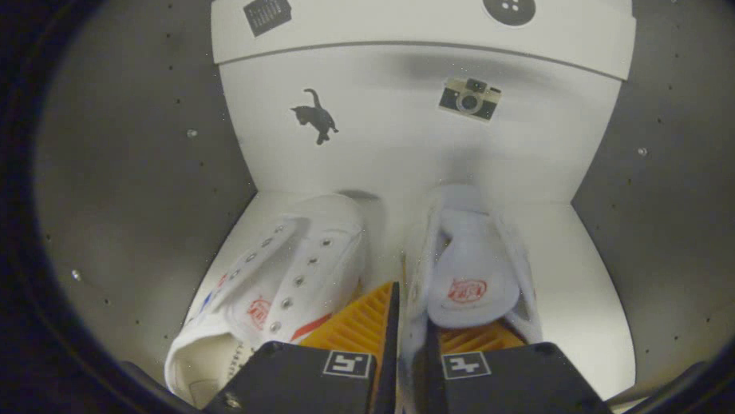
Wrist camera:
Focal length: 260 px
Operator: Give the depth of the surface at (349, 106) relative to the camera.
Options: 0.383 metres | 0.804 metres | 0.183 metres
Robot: 0.183 metres
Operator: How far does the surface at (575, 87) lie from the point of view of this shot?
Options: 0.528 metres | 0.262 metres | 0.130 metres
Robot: 0.130 metres
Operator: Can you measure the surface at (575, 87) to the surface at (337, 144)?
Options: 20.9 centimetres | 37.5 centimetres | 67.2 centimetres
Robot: 20.9 centimetres
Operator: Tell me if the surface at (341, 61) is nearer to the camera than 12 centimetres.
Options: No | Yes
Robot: No
